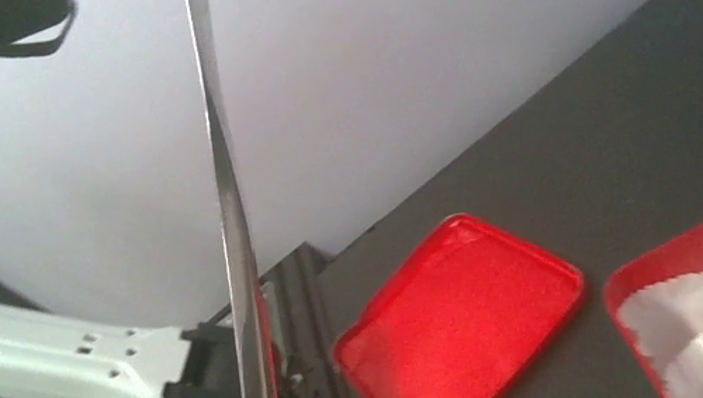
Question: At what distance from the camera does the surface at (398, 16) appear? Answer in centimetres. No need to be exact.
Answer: 67 centimetres

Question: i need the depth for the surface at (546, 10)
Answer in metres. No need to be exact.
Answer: 0.69 metres

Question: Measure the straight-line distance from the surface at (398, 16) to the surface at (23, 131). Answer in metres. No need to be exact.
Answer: 0.41 metres

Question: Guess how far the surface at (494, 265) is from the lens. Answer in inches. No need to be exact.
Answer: 20 inches

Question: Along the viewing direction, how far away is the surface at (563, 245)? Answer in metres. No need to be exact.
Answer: 0.48 metres

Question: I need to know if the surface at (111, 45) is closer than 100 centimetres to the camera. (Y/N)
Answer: Y

